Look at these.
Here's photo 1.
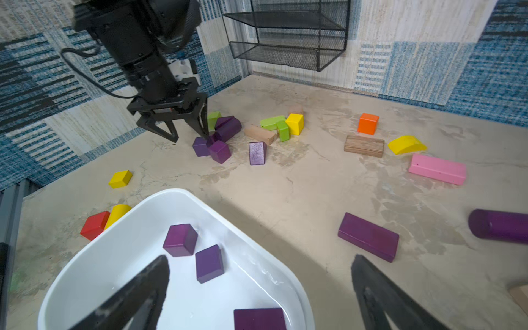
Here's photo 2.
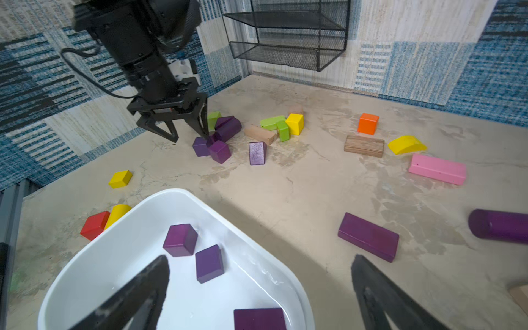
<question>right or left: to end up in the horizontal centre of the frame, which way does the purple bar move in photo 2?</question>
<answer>Left</answer>
